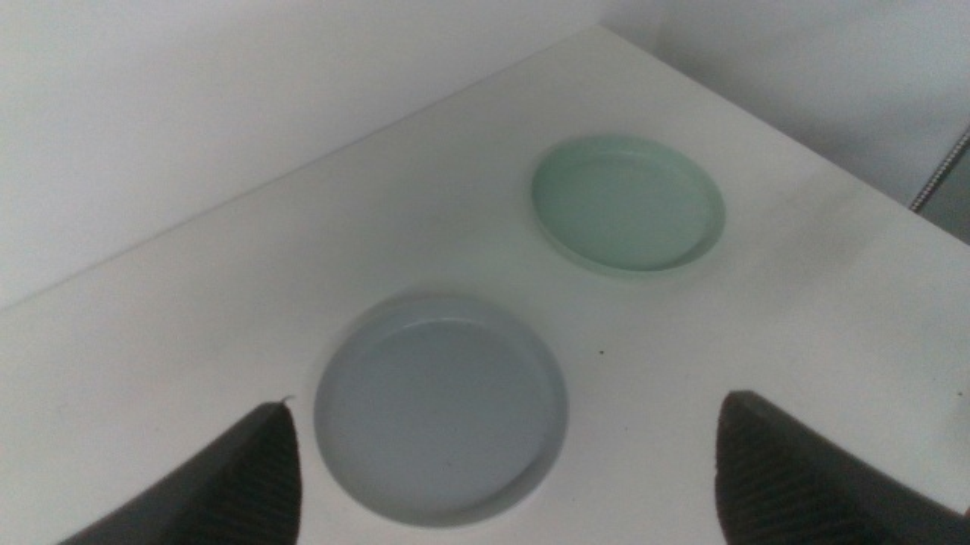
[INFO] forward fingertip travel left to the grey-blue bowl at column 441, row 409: 36.2 cm
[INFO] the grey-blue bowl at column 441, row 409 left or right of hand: Left
